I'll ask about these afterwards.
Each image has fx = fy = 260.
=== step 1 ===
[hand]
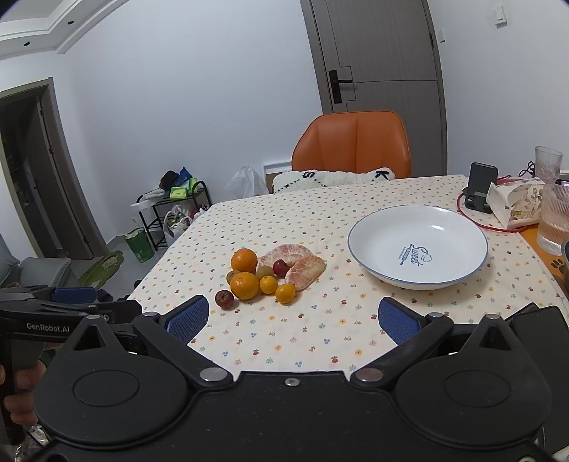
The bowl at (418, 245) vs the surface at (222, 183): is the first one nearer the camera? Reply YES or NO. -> YES
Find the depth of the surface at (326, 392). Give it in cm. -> 5.1
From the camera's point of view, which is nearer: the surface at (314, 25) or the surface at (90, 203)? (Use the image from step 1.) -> surface at (314, 25)
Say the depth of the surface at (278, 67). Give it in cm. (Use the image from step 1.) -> 157.2
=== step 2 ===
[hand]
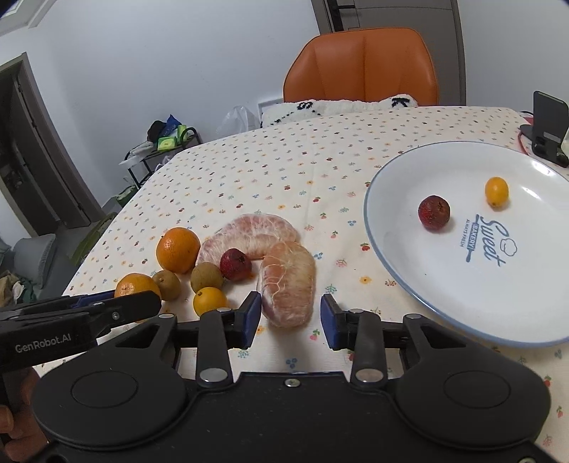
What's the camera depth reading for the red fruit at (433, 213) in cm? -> 17.6
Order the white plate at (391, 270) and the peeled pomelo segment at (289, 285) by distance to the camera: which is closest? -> white plate
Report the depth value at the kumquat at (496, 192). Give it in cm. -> 17.5
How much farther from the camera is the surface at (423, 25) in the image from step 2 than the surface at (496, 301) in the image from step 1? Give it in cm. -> 80.6
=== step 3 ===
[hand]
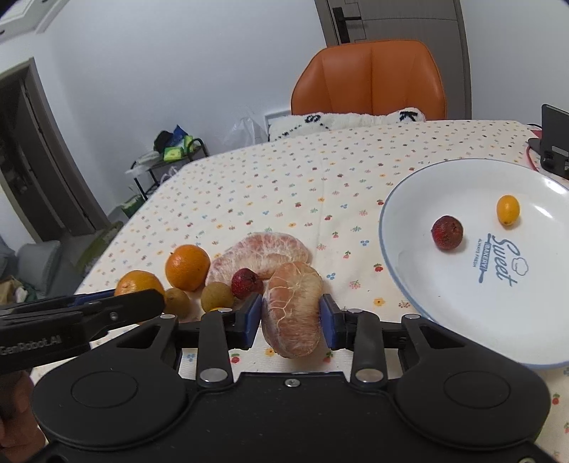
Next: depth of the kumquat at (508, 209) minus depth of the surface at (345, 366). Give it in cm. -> 2.4
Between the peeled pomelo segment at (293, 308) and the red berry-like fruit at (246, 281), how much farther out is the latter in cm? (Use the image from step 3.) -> 7.3
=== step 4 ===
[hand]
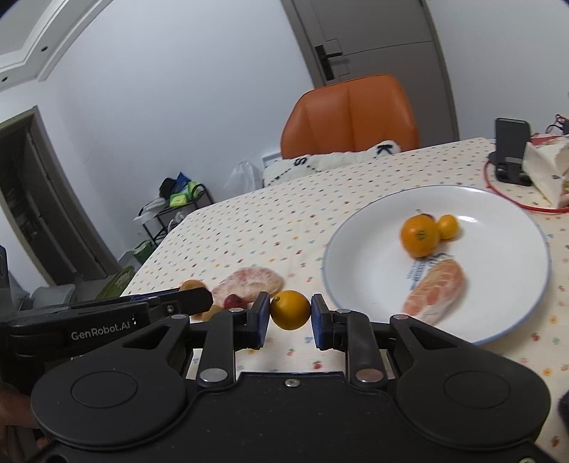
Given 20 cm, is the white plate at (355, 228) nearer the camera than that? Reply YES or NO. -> NO
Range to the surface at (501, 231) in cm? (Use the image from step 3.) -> 17.7
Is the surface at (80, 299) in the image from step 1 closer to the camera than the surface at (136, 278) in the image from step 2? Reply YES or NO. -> NO
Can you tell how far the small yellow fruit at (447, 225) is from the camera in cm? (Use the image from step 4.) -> 23.4
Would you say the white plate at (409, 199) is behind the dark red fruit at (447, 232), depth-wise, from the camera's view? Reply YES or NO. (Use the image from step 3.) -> YES
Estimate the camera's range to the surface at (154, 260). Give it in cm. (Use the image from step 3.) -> 28.5
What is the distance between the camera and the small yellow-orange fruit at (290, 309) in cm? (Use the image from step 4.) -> 12.8
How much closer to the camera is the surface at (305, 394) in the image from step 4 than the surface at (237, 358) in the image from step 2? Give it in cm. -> 10.7
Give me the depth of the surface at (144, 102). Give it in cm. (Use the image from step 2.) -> 162.7
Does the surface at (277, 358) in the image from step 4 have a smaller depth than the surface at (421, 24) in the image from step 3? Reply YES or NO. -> YES
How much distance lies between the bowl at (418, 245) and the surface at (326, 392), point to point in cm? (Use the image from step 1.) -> 38.4
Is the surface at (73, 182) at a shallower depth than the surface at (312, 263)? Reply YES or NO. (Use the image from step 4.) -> NO
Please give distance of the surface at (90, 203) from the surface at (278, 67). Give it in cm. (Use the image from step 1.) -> 229.6
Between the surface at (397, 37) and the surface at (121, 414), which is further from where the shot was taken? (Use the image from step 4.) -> surface at (397, 37)
